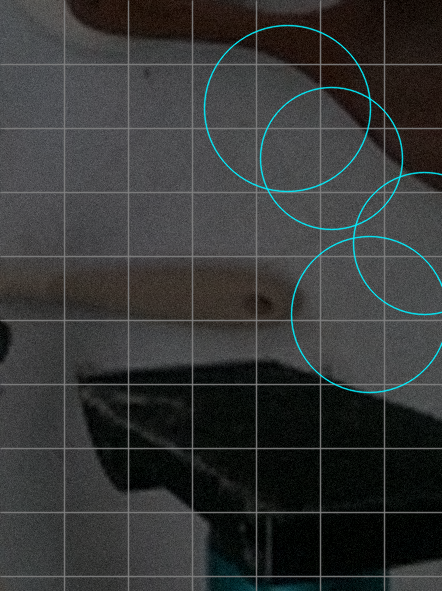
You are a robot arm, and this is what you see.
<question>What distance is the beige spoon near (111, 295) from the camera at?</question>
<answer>Around 15.4 inches.</answer>
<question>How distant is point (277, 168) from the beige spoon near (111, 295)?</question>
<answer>Looks like 3.9 inches.</answer>
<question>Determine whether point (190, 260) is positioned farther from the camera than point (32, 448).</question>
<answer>no</answer>
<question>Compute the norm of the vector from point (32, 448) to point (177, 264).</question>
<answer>~6.8 inches</answer>
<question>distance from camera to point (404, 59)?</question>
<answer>Close to 10.5 inches.</answer>
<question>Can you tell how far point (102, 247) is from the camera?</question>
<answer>16.3 inches or so.</answer>
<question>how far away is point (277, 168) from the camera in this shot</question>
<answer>Estimated at 13.1 inches.</answer>
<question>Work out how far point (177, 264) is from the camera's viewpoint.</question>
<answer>I'd estimate 15.0 inches.</answer>
